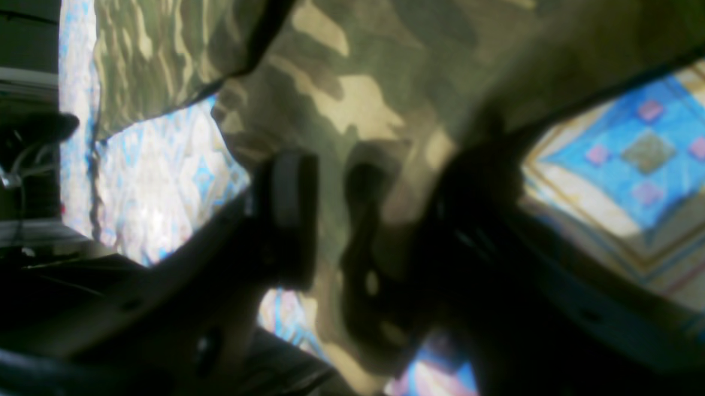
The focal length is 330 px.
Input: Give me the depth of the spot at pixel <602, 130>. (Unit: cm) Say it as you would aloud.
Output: Seven centimetres.
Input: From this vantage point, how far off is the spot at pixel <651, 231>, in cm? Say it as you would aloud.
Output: Six centimetres.
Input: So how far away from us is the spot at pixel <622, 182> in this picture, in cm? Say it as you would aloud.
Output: Seven centimetres.
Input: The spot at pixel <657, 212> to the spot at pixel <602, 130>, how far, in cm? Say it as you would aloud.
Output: Two centimetres.
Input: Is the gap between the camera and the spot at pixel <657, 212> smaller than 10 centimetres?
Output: Yes.
